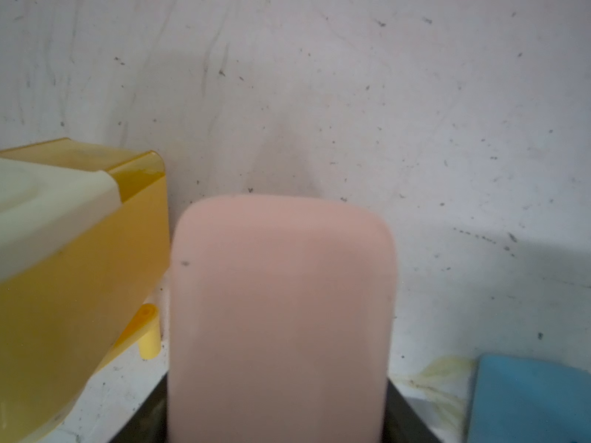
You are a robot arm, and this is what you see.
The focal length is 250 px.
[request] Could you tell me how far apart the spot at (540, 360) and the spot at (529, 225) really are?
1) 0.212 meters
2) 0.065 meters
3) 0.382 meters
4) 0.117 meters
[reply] 2
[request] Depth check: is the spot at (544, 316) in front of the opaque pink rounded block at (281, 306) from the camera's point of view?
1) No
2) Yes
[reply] 1
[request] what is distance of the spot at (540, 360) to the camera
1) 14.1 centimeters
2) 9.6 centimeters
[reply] 1
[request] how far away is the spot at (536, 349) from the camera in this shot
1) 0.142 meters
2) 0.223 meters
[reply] 1
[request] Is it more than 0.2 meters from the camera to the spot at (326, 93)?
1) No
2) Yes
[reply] 1
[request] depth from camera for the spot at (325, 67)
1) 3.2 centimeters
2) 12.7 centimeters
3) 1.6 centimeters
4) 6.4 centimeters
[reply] 2
